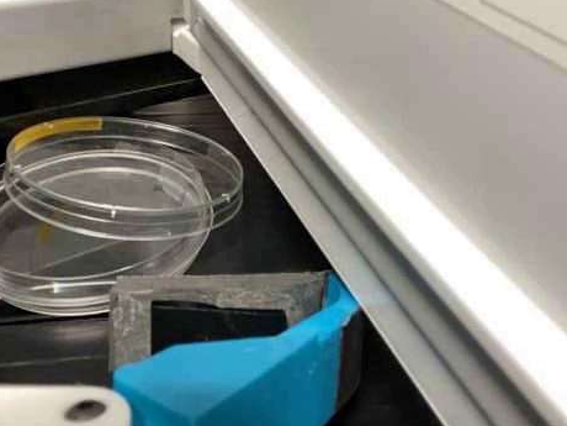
point column 439, row 353-point column 513, row 285 closer to camera ... Point column 513, row 285
point column 350, row 58-point column 338, row 425 closer to camera ... Point column 350, row 58
point column 329, row 185-point column 69, row 93 closer to camera ... Point column 329, row 185
point column 317, row 164 to point column 439, row 353 straight line ... 6.3 cm
point column 317, row 164 distance from viewpoint ... 15.9 cm
real distance point column 69, row 93 to point column 350, row 58 ... 17.9 cm
